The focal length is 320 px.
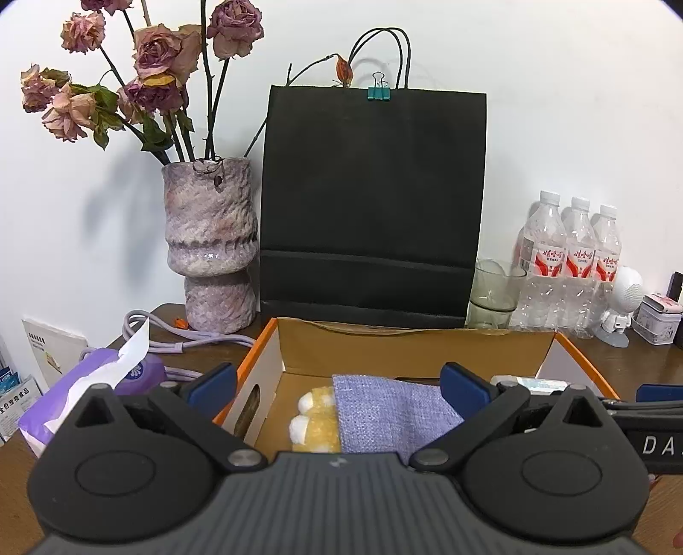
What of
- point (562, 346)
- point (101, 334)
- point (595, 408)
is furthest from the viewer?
point (101, 334)

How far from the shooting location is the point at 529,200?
1.343 feet

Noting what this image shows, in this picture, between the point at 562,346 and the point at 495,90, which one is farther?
the point at 495,90

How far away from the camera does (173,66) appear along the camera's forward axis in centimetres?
22.3

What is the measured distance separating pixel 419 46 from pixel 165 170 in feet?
1.27

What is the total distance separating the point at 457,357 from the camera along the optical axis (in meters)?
0.32

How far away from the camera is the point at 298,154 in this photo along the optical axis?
332 mm

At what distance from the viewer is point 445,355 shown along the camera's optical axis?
32.3 centimetres

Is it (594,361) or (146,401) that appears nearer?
(146,401)

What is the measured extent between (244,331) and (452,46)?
1.689 ft

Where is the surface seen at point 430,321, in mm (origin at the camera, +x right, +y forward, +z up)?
(108, 368, -41)

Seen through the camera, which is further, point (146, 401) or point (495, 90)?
point (495, 90)

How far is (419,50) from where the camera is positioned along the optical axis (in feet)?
1.16

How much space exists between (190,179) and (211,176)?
0.03 m

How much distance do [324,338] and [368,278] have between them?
0.09 metres

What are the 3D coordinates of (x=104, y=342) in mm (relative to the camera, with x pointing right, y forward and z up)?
(-571, 617, -135)

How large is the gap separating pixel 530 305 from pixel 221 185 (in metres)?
0.46

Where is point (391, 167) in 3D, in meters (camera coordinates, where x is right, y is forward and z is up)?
(0.057, 0.327, 0.129)

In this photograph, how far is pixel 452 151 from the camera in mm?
303

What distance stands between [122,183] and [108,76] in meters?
0.24

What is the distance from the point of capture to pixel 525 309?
421mm

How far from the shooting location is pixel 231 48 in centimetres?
24.2

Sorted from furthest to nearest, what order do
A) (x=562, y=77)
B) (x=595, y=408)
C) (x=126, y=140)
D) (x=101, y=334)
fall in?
(x=101, y=334), (x=126, y=140), (x=562, y=77), (x=595, y=408)
